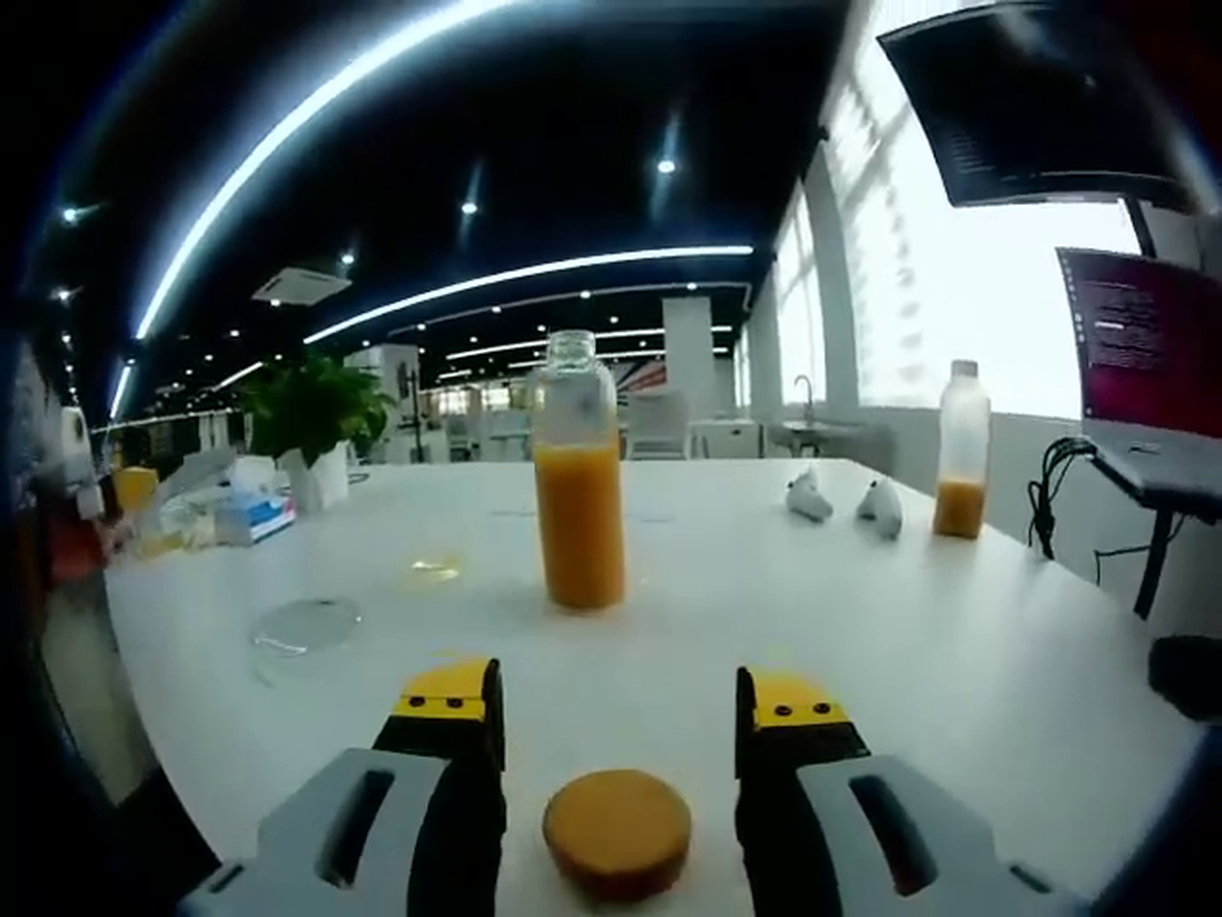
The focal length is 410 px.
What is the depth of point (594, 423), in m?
0.283
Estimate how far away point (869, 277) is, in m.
1.537
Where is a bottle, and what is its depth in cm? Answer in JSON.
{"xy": [575, 428], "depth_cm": 28.1}
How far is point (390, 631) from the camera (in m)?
0.258
